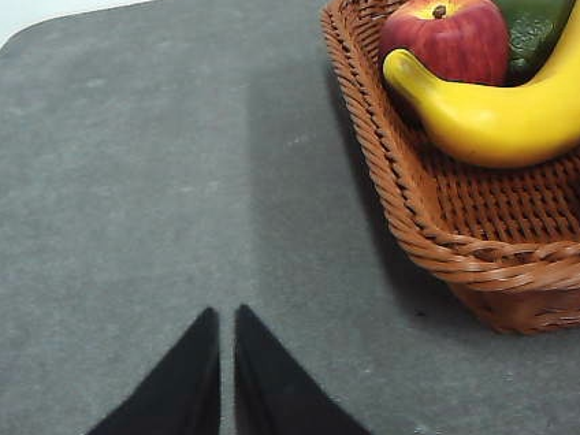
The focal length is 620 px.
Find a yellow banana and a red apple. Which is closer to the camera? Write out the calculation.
Yellow banana: pixel (486, 126), depth ≈ 28.8 cm
Red apple: pixel (453, 28), depth ≈ 32.4 cm
Comparison: 28.8 < 32.4
Closer to the camera: yellow banana
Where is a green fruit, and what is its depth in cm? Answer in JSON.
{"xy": [535, 4], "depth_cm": 36.1}
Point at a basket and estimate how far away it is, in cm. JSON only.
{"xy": [523, 281], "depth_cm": 19.5}
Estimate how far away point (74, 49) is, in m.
0.64
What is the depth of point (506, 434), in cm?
21.6
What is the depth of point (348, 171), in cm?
36.3
